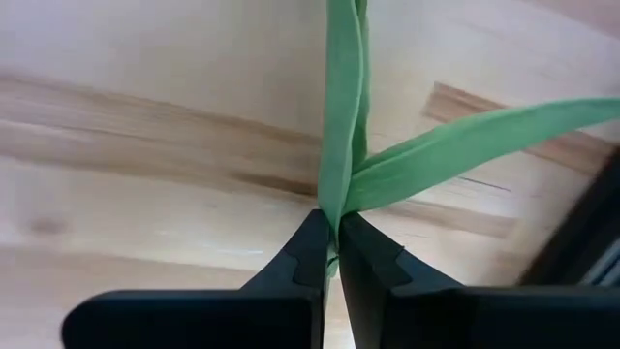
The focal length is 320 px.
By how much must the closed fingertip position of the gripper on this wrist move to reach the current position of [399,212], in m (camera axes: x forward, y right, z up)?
(0.014, 0.025, 0.003)

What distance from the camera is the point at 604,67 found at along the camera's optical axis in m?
0.108

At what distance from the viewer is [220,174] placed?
0.103m

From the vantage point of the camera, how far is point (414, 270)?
6.5 centimetres

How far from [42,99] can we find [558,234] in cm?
20.3

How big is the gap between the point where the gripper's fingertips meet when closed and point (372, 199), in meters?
0.016

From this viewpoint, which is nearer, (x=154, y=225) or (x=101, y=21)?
(x=101, y=21)

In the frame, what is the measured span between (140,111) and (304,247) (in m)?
0.060

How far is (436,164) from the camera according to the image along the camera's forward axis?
0.371ft

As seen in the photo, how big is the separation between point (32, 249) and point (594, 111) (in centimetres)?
20.4

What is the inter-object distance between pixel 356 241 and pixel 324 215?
0.069ft

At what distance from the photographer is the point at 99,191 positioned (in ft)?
0.322

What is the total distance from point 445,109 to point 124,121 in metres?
0.100

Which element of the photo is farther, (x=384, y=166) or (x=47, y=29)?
(x=384, y=166)

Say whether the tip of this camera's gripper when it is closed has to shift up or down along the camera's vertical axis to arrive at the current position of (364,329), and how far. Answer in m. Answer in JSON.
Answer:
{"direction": "down", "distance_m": 0.020}

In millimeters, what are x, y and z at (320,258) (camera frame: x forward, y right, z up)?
(70, 3, -19)

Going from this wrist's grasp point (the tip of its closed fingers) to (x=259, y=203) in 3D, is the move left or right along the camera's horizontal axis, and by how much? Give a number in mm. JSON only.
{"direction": "left", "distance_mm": 28}

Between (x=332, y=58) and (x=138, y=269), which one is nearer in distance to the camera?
(x=332, y=58)

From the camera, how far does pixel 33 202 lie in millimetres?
96

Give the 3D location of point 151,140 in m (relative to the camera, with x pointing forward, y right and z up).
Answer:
(0.094, -0.047, 0.010)

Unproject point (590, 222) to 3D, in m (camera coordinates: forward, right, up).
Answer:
(0.137, 0.124, -0.022)

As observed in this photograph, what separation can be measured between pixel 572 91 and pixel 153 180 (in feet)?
0.481

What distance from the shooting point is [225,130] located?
96mm

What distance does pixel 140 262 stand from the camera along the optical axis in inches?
4.46

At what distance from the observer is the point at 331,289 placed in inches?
5.40
